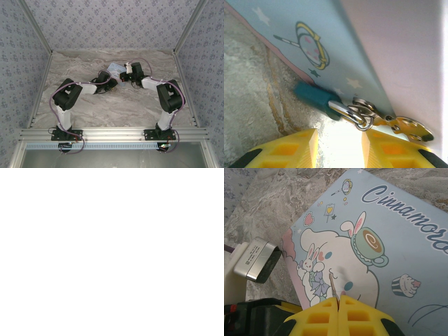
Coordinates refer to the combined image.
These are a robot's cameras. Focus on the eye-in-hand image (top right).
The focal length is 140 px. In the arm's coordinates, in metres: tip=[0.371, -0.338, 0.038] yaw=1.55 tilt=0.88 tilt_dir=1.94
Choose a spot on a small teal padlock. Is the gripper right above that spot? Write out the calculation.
Small teal padlock: at (316, 98)
Going straight down, the gripper lands at: (321, 127)
Gap right in the picture ≈ -0.018 m
Gap up in the picture ≈ 0.029 m
Picture right, in the arm's axes = (cos(yaw), sin(yaw)) = (cos(1.55), sin(1.55)) = (0.021, 1.000)
Picture up, in the arm's axes = (-sin(yaw), cos(yaw)) = (-1.000, 0.021)
Move = gap right * picture right + gap up * picture up = -0.018 * (0.021, 1.000) + 0.029 * (-1.000, 0.021) = (-0.029, -0.017) m
New position = tip + move = (0.371, -0.338) + (-0.029, -0.017) = (0.342, -0.355) m
Length of the move = sqrt((-0.029)^2 + (-0.017)^2) = 0.034 m
Lined up (within 0.02 m)? 0.034 >= 0.02, so no
